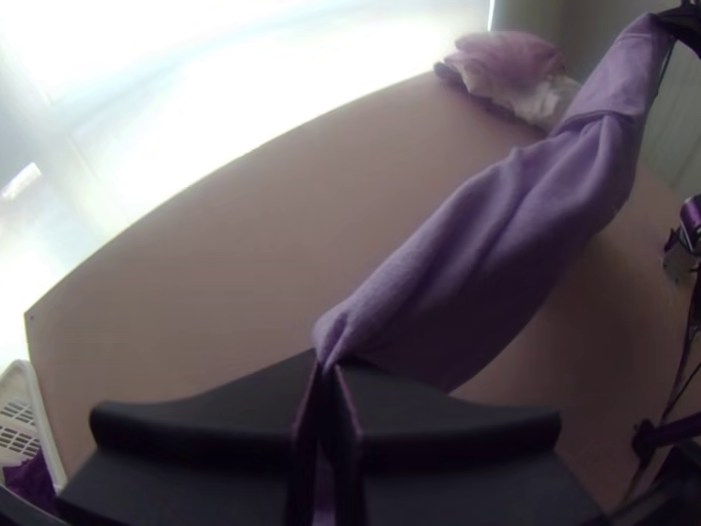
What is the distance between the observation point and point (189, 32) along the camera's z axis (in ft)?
1.427

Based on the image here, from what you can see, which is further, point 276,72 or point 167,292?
point 276,72

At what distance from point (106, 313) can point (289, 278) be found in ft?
0.878

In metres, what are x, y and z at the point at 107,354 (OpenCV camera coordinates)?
(-0.311, 0.118, 0.339)

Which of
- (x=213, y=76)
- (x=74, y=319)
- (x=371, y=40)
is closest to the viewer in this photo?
(x=74, y=319)

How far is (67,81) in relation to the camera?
1.103ft

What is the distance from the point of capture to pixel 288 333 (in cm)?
36.0

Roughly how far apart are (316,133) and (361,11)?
366 millimetres

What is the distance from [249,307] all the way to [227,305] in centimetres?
2.9

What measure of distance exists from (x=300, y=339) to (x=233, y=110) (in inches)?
19.07

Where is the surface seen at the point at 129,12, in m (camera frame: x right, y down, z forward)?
(-0.343, -0.412, 0.338)

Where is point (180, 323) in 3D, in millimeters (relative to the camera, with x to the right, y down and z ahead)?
(-204, 74, 364)

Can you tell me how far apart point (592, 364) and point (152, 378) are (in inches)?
20.97

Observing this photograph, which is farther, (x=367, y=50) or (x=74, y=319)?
(x=367, y=50)

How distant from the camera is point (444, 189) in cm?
47.6

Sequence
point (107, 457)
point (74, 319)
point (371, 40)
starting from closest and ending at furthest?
1. point (107, 457)
2. point (74, 319)
3. point (371, 40)

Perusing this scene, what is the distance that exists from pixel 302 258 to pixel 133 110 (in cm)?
41.5

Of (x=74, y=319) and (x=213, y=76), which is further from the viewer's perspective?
(x=213, y=76)

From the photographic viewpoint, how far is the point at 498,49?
0.507 m

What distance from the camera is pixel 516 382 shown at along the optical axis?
0.322m

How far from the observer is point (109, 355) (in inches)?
13.30

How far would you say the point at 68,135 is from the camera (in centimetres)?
39.1

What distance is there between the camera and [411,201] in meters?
0.463
